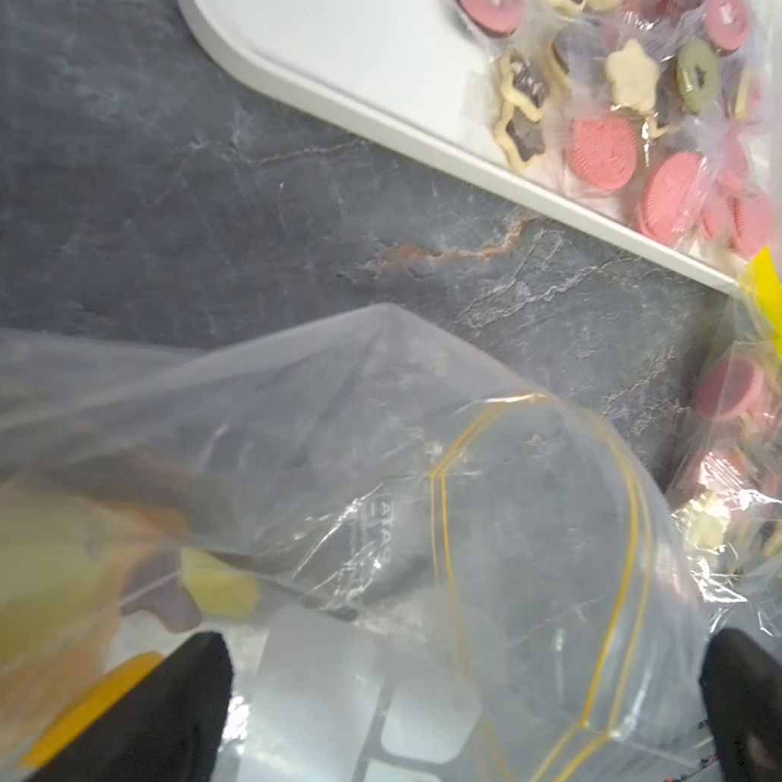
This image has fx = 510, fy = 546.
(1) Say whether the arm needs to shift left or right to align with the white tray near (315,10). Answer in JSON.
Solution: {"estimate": "left"}
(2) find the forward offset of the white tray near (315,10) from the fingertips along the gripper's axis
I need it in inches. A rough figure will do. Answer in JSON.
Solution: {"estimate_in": 6}
